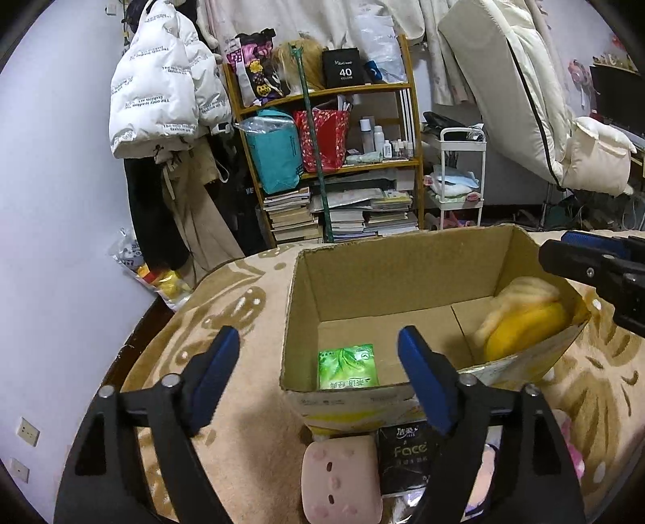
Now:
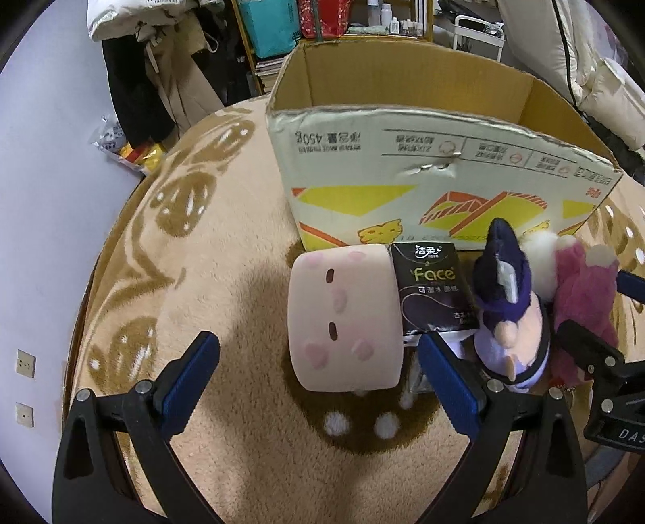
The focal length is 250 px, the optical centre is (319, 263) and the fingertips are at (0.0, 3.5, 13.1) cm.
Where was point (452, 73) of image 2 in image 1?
[437, 252]
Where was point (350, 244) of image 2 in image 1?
[346, 434]
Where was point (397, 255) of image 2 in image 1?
[382, 438]
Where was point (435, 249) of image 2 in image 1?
[412, 429]
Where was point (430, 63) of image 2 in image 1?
[417, 249]
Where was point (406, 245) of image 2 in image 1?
[389, 428]
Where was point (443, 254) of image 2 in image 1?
[418, 433]
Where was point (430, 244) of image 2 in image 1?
[409, 424]
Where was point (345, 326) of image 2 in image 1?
[339, 497]
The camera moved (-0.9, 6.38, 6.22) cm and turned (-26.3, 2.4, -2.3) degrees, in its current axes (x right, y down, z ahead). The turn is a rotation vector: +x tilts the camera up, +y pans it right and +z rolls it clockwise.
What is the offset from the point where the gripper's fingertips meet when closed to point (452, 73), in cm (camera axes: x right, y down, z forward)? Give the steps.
Match in image 1: (437, 252)
Lens distortion: too large to triangulate
Depth by eye: about 15.3 cm
Right of the camera: about 12.3 cm
Down from the camera: about -17.5 cm
From the fingertips = (right, down, depth) - fingertips = (12.3, -17.5, 15.3) - (0.0, 3.5, 13.1) = (12.3, -21.0, 2.2) cm
Would closing now pinch that exact spot? no
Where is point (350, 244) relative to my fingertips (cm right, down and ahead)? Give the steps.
Match in image 1: (346, 434)
Lens distortion: too large to triangulate
Depth by eye: about 16.1 cm
Right of the camera = (x - centre x) * depth / focal length = (350 - 319) * 16.1 / 250 = 2.0 cm
Down from the camera = (y - centre y) * depth / focal length = (244 - 263) * 16.1 / 250 = -1.2 cm
From the fingertips = (right, down, depth) - fingertips = (2.0, -1.2, 16.1) - (0.0, 3.5, 13.1) = (2.0, -4.7, 3.0) cm
Would closing now pinch that exact spot? no
